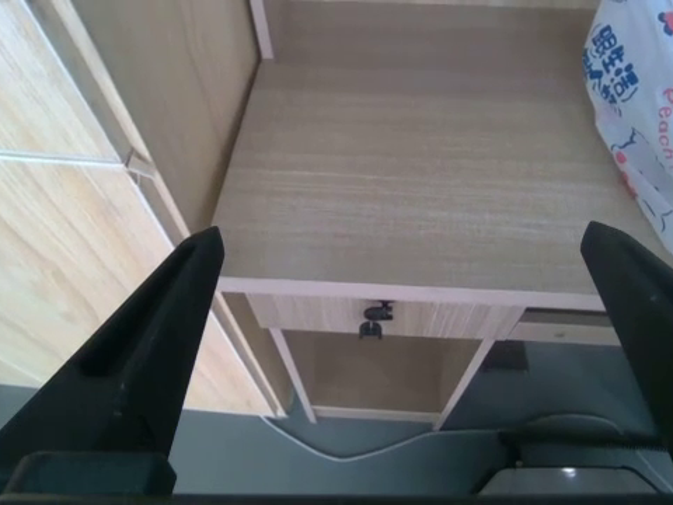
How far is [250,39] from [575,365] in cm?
94.5

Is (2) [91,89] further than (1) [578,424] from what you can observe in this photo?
No

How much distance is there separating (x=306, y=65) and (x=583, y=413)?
90.4 centimetres

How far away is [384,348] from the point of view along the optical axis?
93.6 centimetres

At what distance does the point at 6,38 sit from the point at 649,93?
47.9 centimetres

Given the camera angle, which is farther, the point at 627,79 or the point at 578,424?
the point at 578,424

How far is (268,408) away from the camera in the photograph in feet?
2.921

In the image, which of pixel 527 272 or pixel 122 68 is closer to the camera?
pixel 122 68

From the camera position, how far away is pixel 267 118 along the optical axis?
0.524 metres

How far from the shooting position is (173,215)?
0.418 meters

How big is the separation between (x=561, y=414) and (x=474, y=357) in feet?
1.734

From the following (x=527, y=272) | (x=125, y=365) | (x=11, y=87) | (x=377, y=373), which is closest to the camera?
(x=125, y=365)

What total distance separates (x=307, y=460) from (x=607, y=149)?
78.8 cm

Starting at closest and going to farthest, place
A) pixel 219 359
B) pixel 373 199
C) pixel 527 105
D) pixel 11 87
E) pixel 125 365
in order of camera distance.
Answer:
pixel 125 365, pixel 11 87, pixel 373 199, pixel 527 105, pixel 219 359

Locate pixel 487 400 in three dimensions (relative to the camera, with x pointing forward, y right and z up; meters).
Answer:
(1.000, 0.325, -0.323)

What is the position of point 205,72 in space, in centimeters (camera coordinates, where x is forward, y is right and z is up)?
(44.5, -12.3, 16.7)

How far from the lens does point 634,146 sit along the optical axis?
44.1 cm

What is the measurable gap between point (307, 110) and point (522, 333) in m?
0.341

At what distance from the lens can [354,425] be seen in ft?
3.213

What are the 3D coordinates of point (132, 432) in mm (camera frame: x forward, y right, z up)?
(82, -35, -31)

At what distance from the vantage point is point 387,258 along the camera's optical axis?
0.417 meters

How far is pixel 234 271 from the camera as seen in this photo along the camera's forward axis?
1.366 feet

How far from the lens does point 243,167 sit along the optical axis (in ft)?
1.587
